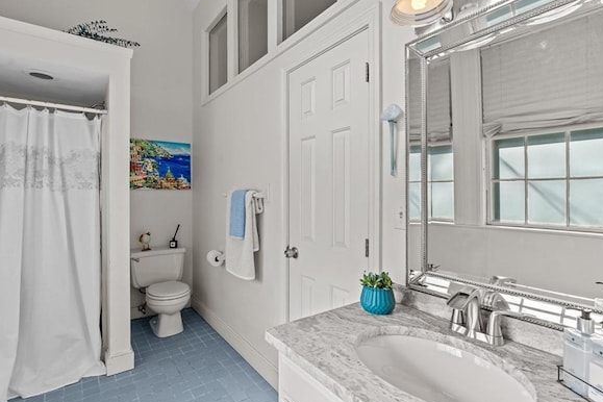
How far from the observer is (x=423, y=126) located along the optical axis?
1251mm

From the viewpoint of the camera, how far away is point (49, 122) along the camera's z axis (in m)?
2.11

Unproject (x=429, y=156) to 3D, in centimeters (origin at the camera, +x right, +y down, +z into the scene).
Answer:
(49, -17, 124)

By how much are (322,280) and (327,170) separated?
2.00ft

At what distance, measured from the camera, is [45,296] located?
2.09 metres

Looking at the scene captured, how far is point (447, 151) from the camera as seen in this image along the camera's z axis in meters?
1.19

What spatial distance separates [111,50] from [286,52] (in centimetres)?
124

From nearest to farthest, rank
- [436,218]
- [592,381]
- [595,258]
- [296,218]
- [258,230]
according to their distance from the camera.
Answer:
[592,381], [595,258], [436,218], [296,218], [258,230]

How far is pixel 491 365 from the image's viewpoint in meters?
0.86

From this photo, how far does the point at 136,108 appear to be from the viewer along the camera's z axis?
315cm

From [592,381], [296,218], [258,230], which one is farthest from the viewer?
[258,230]

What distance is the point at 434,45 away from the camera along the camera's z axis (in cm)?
120

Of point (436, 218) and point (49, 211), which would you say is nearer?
point (436, 218)

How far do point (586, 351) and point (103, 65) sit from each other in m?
2.76

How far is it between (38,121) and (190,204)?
1.60 meters

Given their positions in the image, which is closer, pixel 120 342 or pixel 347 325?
pixel 347 325

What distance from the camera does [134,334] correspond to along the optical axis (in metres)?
2.80

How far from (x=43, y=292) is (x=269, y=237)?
156 cm

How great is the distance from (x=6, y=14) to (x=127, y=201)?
197 centimetres

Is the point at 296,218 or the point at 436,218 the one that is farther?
the point at 296,218

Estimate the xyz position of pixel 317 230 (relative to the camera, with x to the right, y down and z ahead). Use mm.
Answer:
(87, 168, 1800)

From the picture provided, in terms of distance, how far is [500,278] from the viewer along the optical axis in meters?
1.02

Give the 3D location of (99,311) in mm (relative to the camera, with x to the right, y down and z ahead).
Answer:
(-1468, 806, 2257)
